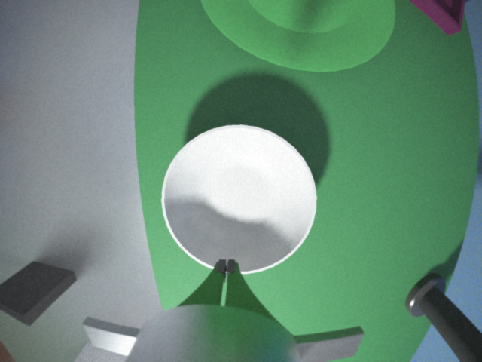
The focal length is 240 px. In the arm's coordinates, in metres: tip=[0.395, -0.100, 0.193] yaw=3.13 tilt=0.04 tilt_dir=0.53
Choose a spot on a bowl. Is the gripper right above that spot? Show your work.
Bowl: at (239, 197)
Where the gripper would land: (237, 206)
Gap right in the image ~ 0.003 m
Gap up in the image ~ 0.010 m
Image right, in the arm's axes = (cos(yaw), sin(yaw)) = (cos(3.13), sin(3.13)) = (-1.000, 0.012)
Image up, in the arm's axes = (-sin(yaw), cos(yaw)) = (-0.012, -1.000)
Move = gap right * image right + gap up * image up = 0.003 * (-1.000, 0.012) + 0.010 * (-0.012, -1.000) = (-0.003, -0.010) m
Goal = tip + move = (0.395, -0.100) + (-0.003, -0.010) = (0.392, -0.110) m
Length of the move = sqrt((-0.003)**2 + (-0.010)**2) = 0.010 m
Lined up (within 0.02 m)? 0.010 < 0.02, so yes
